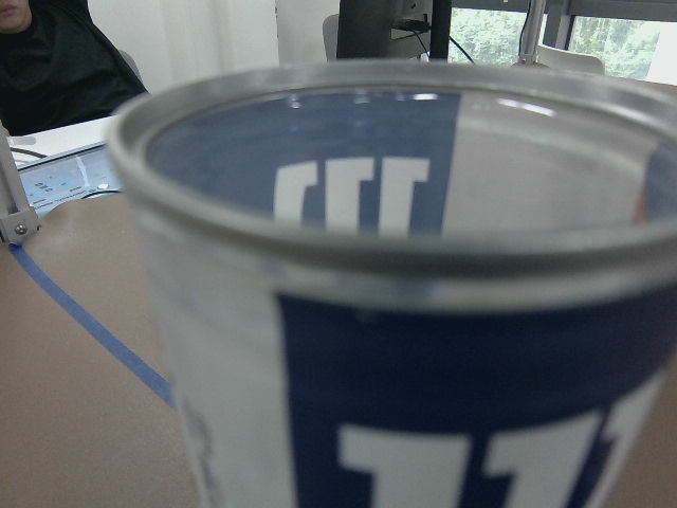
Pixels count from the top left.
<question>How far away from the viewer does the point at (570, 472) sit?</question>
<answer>123 millimeters</answer>
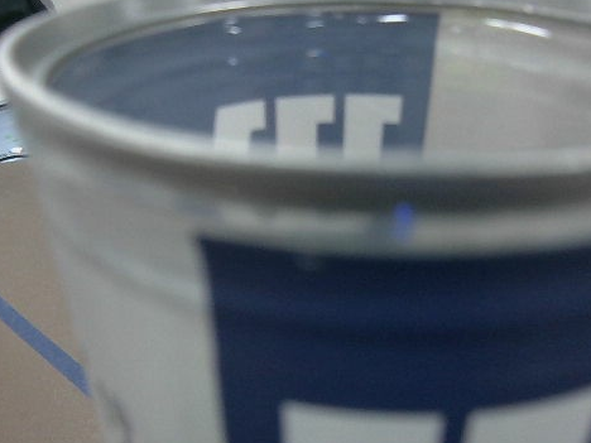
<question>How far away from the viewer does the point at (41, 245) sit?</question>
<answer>419 millimeters</answer>
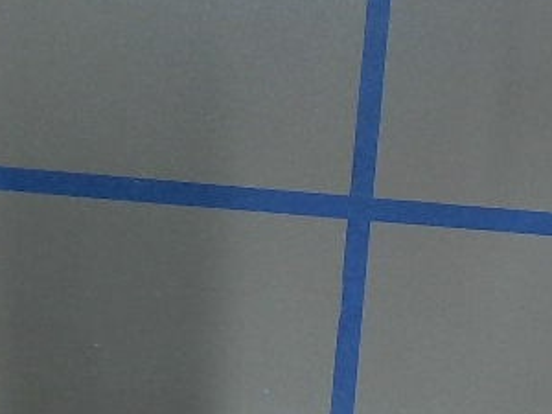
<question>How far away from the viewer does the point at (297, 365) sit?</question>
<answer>362 millimeters</answer>
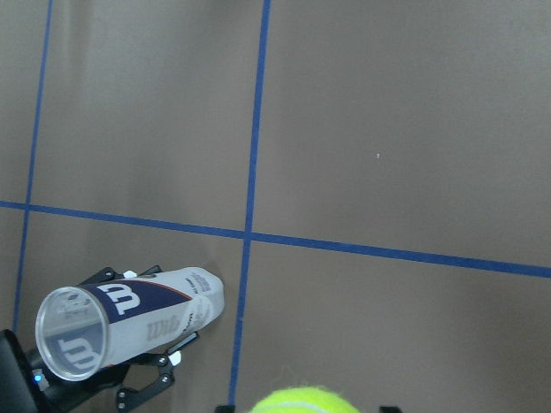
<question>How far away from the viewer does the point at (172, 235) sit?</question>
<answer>553 millimeters</answer>
